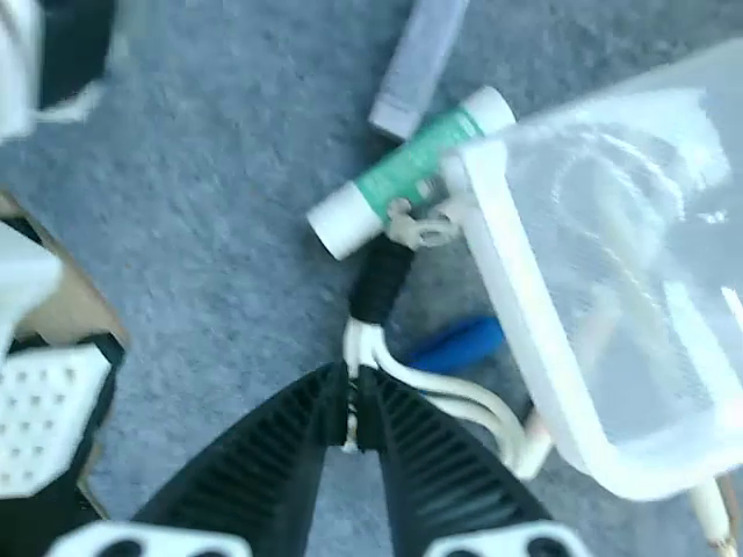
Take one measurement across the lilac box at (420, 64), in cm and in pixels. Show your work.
Real size ≈ 2.0 cm
Edges: (394, 53), (442, 73)
Size in pixels = sqrt((442 - 394)^2 + (73 - 53)^2) = 52 px
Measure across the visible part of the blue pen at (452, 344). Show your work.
Real size ≈ 1.8 cm
Edges: (444, 328), (465, 368)
Size in pixels = sqrt((465 - 444)^2 + (368 - 328)^2) = 45 px
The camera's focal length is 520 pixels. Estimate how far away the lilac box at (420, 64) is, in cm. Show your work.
Distance = focal length * real size / size in pixels = 520 * 2.0 / 52 = 20.0 cm
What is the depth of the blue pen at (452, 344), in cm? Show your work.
Distance = focal length * real size / size in pixels = 520 * 1.8 / 45 = 20.8 cm
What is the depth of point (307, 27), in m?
0.200
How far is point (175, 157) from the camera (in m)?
0.204
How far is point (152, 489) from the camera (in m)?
0.218
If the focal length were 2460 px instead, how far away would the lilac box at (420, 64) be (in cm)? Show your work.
Distance = focal length * real size / size in pixels = 2460 * 2.0 / 52 = 94.6 cm
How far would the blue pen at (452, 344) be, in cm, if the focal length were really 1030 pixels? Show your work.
Distance = focal length * real size / size in pixels = 1030 * 1.8 / 45 = 41.2 cm
